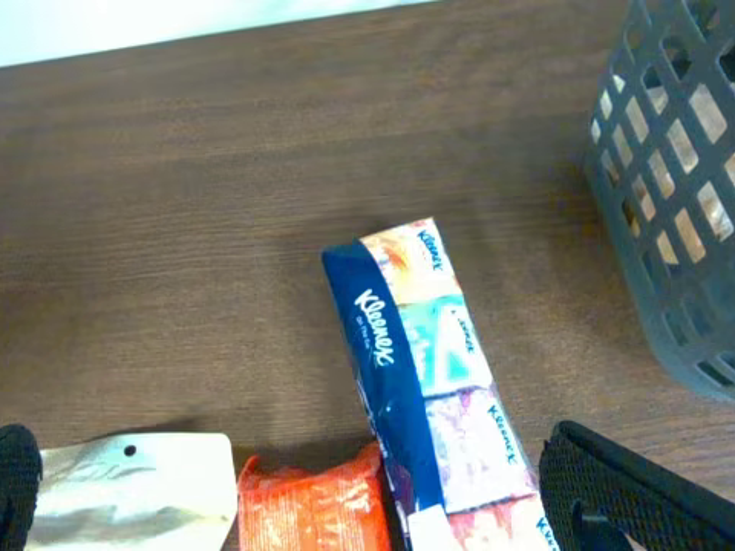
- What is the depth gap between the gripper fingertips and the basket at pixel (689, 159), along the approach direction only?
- About 165 millimeters along the axis.
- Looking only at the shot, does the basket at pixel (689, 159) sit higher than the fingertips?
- Yes.
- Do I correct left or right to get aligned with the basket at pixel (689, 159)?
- Right!
